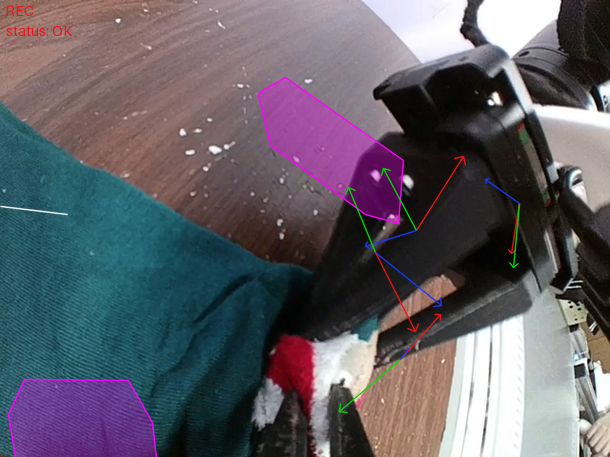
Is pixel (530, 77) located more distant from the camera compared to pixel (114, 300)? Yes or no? Yes
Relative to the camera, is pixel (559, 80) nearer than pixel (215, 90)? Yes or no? Yes
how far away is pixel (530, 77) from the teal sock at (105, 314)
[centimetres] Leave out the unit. 16.2
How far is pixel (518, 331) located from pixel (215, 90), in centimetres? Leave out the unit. 33.6
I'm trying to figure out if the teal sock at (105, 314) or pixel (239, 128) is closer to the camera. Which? teal sock at (105, 314)
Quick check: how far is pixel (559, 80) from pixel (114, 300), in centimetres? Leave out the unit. 16.6
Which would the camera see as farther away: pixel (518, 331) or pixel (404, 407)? pixel (518, 331)
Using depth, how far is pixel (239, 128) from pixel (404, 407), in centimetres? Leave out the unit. 15.1
